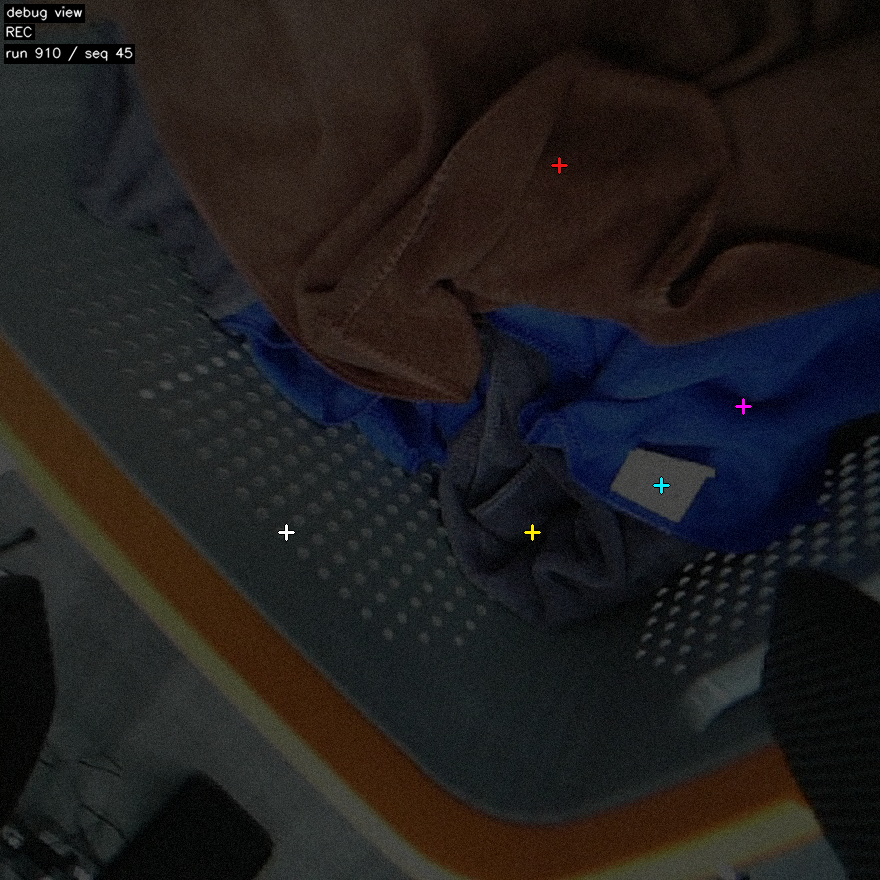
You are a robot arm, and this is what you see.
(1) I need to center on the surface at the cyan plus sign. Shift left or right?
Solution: right
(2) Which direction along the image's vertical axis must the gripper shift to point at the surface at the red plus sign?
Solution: up
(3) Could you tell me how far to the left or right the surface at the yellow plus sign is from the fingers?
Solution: right 0.053m
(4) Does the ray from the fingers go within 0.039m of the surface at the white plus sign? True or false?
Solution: false
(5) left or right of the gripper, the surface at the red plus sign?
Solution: right
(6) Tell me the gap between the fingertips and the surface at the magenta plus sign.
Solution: around 0.217m
